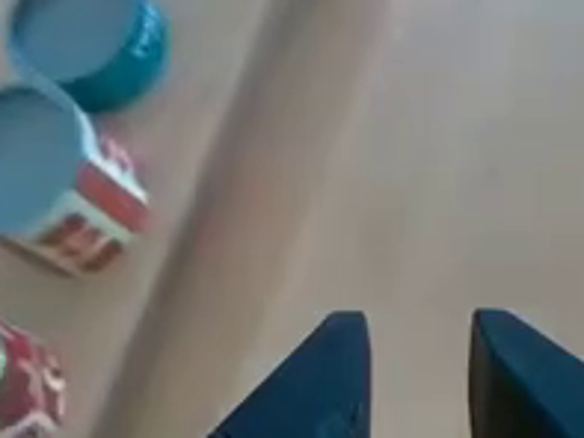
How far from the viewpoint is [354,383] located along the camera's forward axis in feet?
0.280

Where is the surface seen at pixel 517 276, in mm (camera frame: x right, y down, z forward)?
(95, 24, 401)

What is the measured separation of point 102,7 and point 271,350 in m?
0.167

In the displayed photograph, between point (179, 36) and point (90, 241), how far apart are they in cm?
10.8

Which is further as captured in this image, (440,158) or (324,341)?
(440,158)

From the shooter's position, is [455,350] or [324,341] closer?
[324,341]

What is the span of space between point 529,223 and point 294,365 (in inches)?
13.18

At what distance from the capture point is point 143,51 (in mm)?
420

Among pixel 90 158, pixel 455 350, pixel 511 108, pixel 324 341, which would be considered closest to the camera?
pixel 324 341

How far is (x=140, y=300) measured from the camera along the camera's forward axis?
1.332 ft

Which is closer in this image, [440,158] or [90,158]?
[90,158]

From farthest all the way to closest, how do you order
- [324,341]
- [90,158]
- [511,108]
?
[511,108]
[90,158]
[324,341]

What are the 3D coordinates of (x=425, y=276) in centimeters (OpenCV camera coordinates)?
(5.8, 2.5, 41.3)

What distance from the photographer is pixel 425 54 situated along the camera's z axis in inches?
17.66

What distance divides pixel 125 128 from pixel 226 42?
59 mm

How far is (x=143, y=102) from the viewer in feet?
1.415

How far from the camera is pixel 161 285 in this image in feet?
1.467

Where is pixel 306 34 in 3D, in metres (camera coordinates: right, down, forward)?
(0.008, -0.091, 0.471)

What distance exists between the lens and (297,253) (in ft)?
1.425

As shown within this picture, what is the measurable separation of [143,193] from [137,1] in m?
0.084

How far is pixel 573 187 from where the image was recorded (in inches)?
16.00

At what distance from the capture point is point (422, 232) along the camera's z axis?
42.0 centimetres

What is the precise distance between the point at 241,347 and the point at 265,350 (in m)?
0.011
